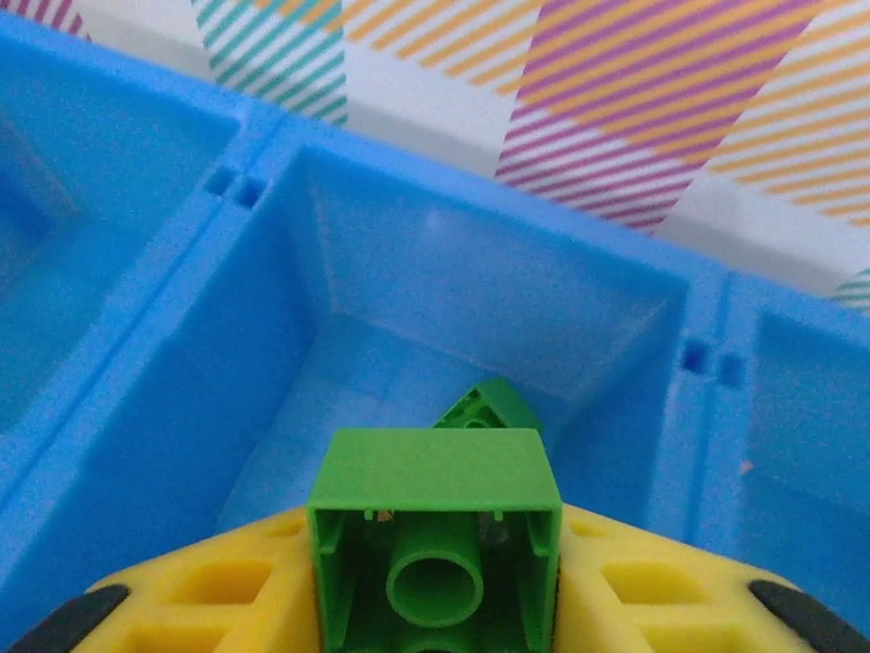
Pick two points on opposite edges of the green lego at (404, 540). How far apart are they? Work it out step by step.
Actual size: about 3.2 cm
Opposite edges: (313, 540), (556, 540)
Size in pixels = 556 - 313 = 243 px
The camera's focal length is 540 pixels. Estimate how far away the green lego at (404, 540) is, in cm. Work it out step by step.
Depth = focal length * actual size / size in pixels = 540 * 3.2 / 243 = 7.1 cm
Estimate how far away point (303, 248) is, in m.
0.204
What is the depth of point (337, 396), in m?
0.249
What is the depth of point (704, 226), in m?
0.257
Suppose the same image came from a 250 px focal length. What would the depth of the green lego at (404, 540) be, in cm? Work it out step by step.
Depth = focal length * actual size / size in pixels = 250 * 3.2 / 243 = 3.3 cm
